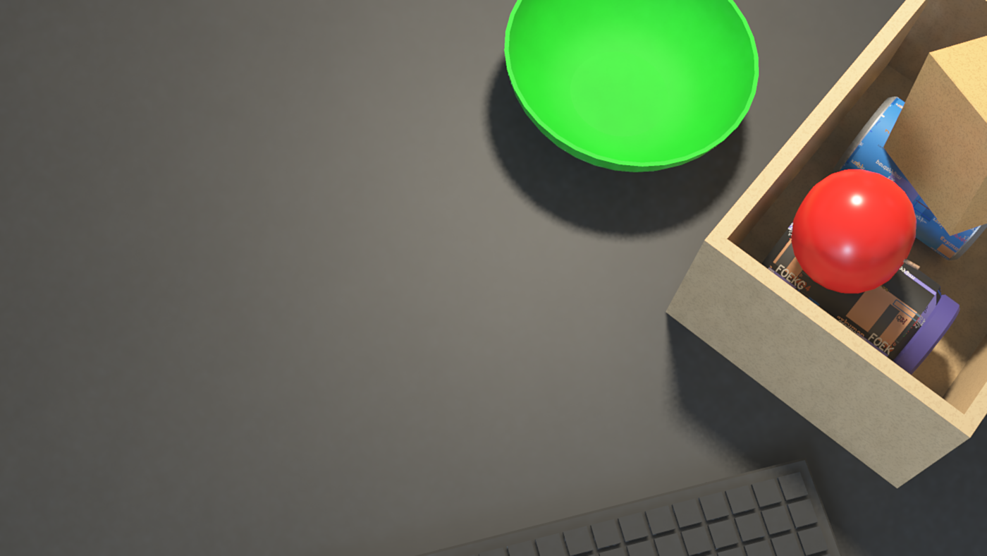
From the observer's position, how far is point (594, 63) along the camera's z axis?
1.013 meters

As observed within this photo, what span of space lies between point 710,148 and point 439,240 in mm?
205

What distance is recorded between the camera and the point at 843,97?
882 mm

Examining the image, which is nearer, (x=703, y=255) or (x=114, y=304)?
(x=703, y=255)

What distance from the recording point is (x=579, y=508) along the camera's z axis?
87.4 cm

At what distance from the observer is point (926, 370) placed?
933mm

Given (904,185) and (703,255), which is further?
(904,185)

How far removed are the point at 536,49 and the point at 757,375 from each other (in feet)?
0.975

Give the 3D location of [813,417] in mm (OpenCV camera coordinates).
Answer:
(222, 97, 904)

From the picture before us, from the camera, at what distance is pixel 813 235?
2.670ft

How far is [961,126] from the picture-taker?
83.9 centimetres

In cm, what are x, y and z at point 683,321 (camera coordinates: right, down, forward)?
(13.6, 3.1, 93.0)

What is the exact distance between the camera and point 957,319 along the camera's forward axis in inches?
37.49

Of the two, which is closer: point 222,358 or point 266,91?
point 222,358

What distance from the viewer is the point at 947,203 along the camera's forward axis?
2.875ft

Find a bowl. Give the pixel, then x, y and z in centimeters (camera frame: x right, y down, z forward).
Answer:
[632, 77], at (10.8, -15.6, 101.1)

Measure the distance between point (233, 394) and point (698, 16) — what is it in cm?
45.3

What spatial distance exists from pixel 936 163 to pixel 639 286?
22.1 centimetres
